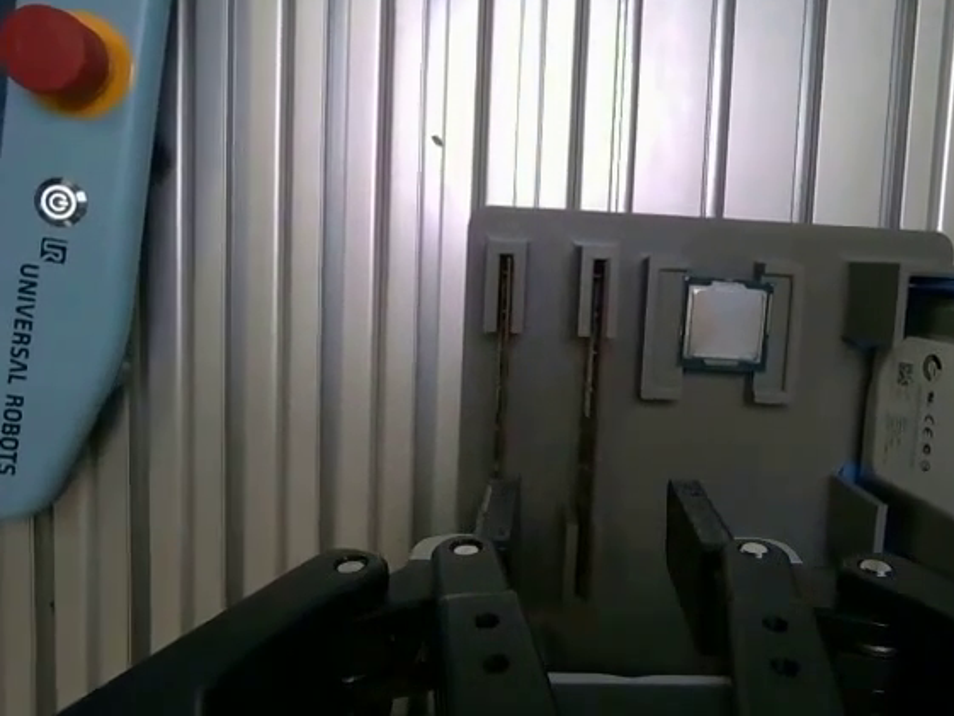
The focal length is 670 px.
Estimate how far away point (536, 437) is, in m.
0.28
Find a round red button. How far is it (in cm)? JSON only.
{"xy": [51, 53], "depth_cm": 21.8}
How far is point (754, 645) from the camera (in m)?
0.08
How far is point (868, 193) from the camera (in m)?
0.29
